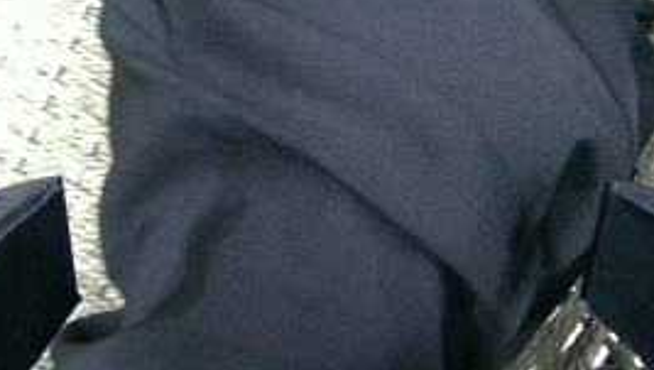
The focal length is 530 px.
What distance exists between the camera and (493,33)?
5.60 inches

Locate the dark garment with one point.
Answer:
(349, 185)

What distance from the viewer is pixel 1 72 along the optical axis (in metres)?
0.19

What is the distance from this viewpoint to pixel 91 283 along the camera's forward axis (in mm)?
198

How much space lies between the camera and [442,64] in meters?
0.14

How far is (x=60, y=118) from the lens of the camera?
192mm

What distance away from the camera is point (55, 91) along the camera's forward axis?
191 millimetres

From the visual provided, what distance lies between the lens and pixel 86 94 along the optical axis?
191 mm
